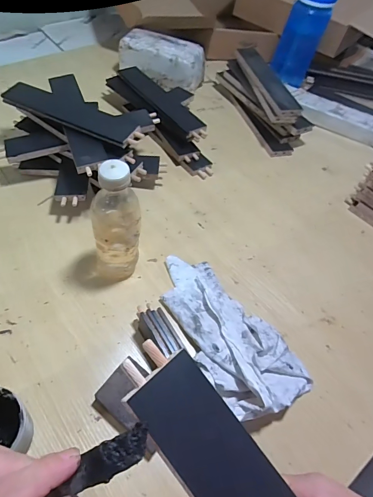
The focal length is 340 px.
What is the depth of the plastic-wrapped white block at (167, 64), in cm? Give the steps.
Opposite edges: (118, 49), (204, 73)
True size ≈ 24.2 cm
Size in pixels = √((204 - 118)² + (73 - 49)²) = 89 px
Depth = focal length × true size / size in pixels = 340 × 24.2 / 89 = 92.4 cm
